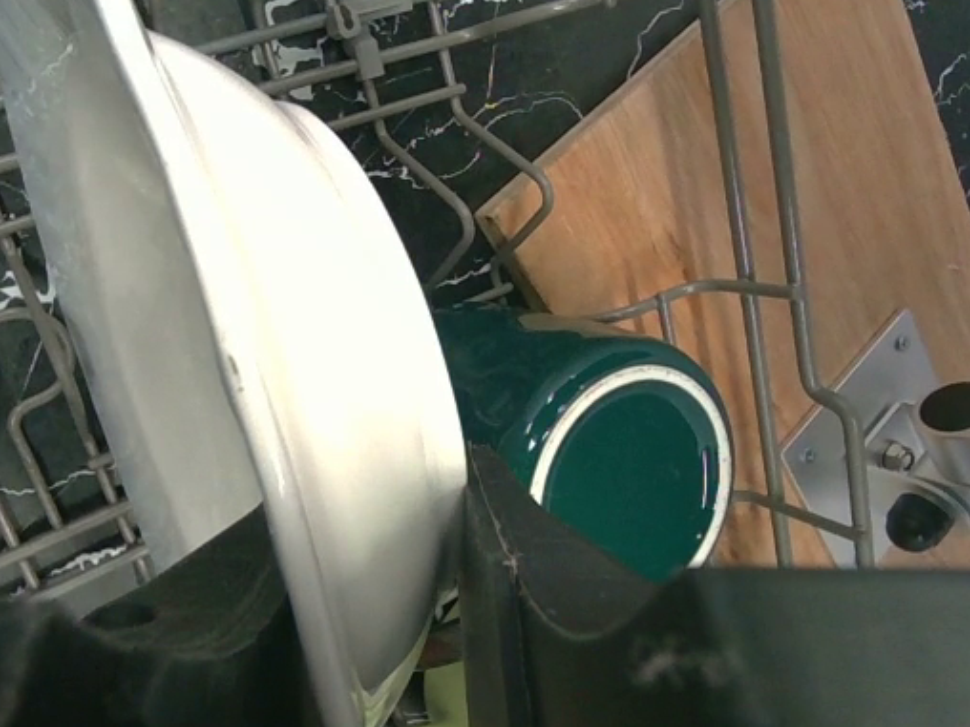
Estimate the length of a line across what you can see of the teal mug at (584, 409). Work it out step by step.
Physical size ≈ 10.2 cm
Edges: (443, 311), (726, 509)
Size in the image = √((726 − 443)² + (509 − 311)²) = 345 px
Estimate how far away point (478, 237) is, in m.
0.288
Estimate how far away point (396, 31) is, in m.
0.264
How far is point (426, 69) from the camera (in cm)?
27.0
